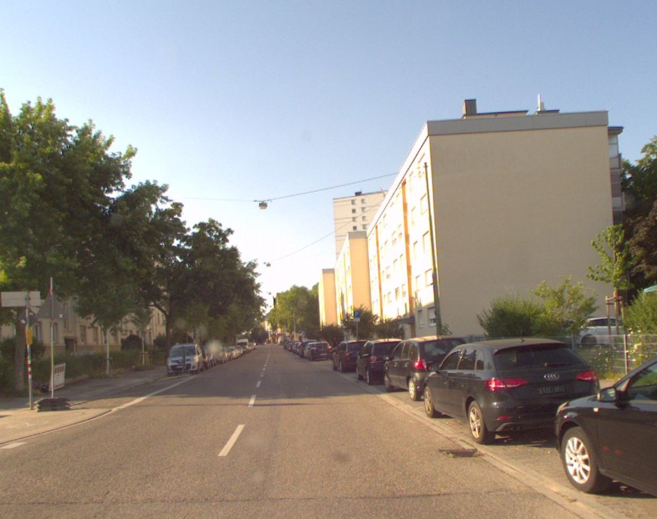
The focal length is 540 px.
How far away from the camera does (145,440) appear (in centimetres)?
869

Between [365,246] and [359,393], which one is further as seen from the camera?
[365,246]

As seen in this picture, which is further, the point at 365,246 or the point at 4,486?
the point at 365,246

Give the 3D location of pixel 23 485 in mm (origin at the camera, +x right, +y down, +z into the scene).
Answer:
(-3514, 2541, 5790)

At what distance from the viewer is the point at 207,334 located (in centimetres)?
7177

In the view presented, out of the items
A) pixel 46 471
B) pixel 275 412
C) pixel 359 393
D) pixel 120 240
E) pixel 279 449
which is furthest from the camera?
pixel 120 240

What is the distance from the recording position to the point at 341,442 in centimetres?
825

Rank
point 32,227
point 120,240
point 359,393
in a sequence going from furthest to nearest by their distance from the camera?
point 120,240
point 32,227
point 359,393

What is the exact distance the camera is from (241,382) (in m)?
22.2

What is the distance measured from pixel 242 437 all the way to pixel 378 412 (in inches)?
148

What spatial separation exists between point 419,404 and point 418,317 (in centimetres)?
3306

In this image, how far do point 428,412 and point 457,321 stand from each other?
2819cm

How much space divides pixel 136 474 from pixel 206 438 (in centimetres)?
286

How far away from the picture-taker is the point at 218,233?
153 feet

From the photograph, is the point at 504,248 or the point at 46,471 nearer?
the point at 46,471

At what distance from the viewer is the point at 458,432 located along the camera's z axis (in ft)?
29.2

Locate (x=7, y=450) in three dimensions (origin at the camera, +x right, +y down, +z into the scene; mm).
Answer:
(-5207, 3032, 8225)

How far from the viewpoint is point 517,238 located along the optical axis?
127 feet

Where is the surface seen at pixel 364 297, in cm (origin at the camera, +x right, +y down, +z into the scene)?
(482, 543, 7534)

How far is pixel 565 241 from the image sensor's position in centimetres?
3880

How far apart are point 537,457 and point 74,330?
47422 mm

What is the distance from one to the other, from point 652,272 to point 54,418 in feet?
119

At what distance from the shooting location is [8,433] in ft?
32.6
